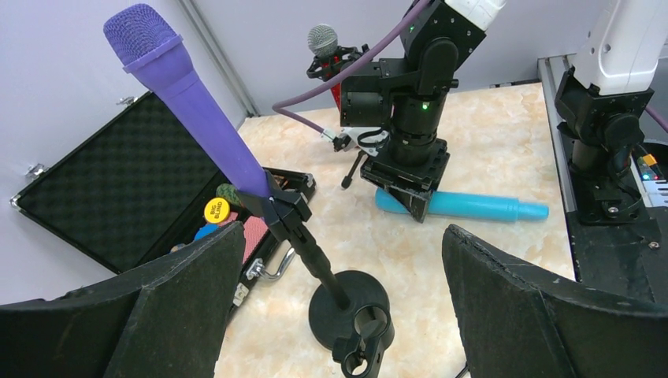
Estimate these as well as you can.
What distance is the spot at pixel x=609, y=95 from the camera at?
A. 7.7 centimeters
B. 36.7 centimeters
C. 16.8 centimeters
B.

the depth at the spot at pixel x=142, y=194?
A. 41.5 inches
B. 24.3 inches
B.

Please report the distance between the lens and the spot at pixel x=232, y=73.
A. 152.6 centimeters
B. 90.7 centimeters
B.

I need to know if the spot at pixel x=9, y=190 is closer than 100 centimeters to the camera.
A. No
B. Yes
B.

